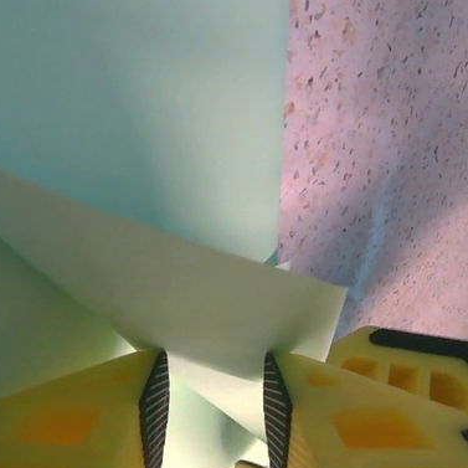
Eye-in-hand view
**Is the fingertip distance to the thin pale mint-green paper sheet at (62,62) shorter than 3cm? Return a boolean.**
false

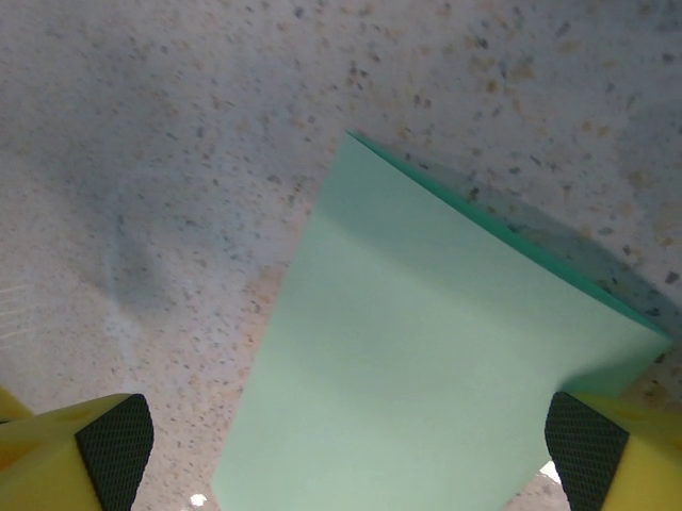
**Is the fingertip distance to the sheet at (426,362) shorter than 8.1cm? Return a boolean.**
true

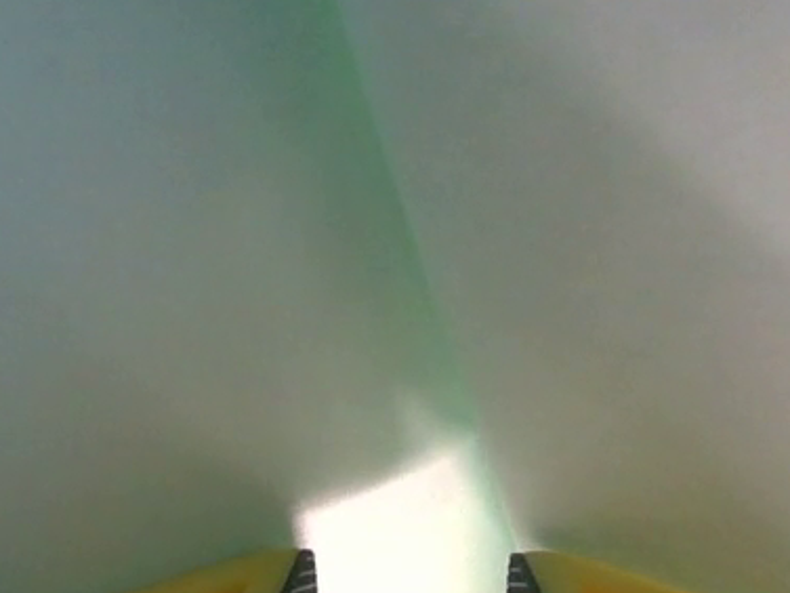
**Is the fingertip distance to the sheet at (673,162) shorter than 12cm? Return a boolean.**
true

